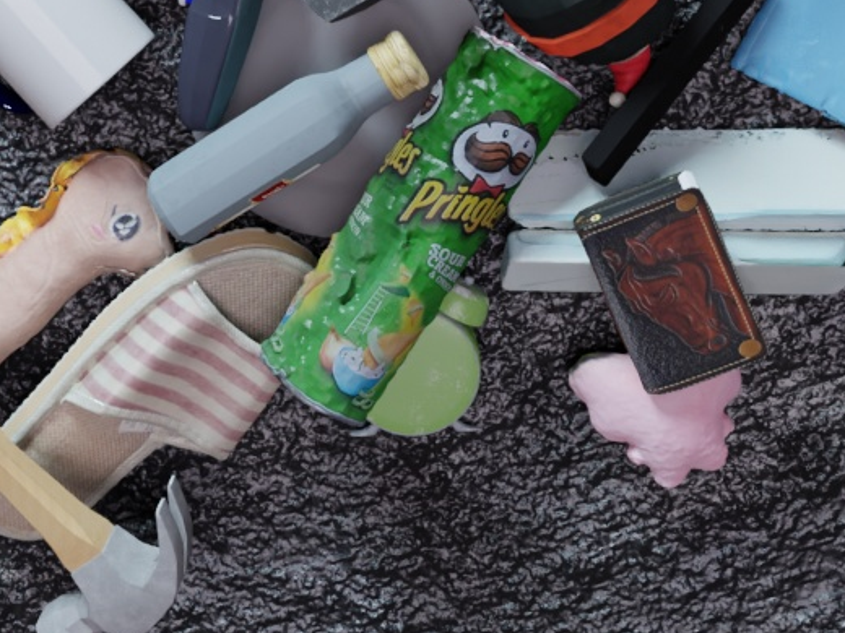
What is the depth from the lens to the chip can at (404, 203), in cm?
81.6
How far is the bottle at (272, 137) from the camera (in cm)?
82.5
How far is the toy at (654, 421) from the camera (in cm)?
87.2
